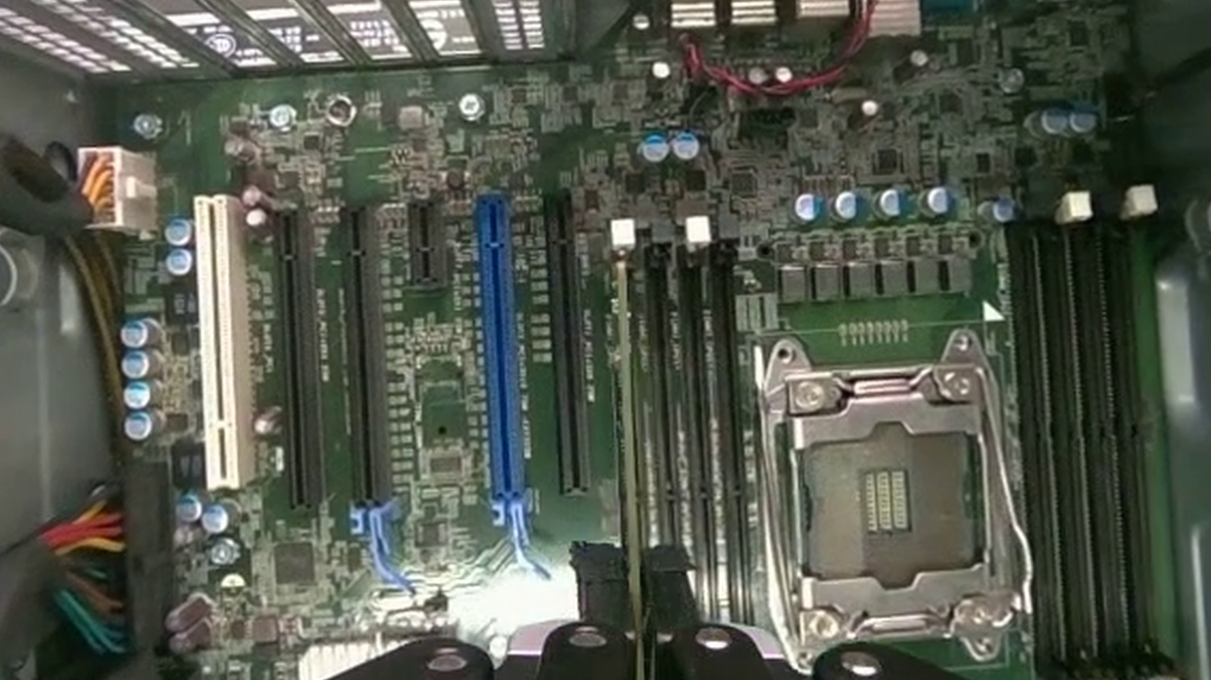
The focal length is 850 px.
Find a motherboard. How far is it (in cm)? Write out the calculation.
Position in the image: (471, 323)
Opposite edges: (132, 443), (1147, 357)
Span in the image = sqrt((1147 - 132)^2 + (443 - 357)^2) = 1019 px
Real span ≈ 31.5 cm
Depth = focal length * real span / span in the image = 850 * 31.5 / 1019 = 26.3 cm
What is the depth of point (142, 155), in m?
0.252
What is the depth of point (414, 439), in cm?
25.7
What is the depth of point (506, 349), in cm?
24.9
